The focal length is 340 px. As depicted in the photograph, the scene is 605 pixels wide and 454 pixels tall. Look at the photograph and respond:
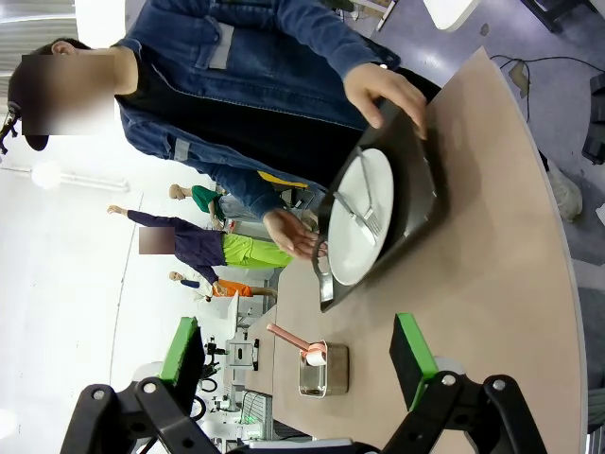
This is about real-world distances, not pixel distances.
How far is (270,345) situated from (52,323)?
11.920ft

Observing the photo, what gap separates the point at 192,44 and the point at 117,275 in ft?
15.696

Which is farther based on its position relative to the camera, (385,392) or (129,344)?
(129,344)

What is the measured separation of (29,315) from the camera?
3.620m

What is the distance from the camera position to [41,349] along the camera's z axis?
3.534m

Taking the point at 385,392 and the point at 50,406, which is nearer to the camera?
the point at 385,392

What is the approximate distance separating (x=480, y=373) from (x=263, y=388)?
2.205 meters

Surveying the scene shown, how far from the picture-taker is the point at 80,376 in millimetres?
3677

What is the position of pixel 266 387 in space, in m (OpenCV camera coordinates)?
(-0.259, 1.067, 2.211)

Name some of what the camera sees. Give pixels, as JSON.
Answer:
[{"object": "plate", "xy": [348, 253]}]

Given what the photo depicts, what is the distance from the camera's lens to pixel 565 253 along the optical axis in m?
0.277

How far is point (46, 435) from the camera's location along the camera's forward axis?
3.092 metres

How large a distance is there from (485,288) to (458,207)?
128mm

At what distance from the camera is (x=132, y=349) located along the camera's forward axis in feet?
13.841

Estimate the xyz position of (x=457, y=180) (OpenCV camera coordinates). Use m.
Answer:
(0.224, -0.078, 0.464)

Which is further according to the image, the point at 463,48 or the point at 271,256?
the point at 271,256

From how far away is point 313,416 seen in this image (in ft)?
2.679

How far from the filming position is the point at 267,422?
2.013m
